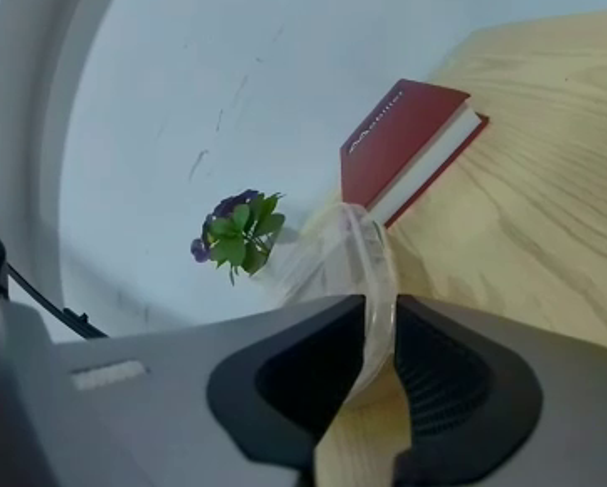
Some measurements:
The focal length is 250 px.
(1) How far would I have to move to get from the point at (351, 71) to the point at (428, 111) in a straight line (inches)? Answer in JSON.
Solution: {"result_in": 8.5}
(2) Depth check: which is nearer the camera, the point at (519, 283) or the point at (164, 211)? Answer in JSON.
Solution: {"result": "point at (519, 283)"}
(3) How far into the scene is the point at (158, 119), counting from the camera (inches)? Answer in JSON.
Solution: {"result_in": 17.3}
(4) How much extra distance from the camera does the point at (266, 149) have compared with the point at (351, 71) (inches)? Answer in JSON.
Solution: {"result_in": 4.3}
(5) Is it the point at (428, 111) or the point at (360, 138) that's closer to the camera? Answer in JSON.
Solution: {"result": "point at (428, 111)"}
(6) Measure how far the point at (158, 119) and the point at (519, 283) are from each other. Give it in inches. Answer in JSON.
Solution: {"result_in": 22.6}
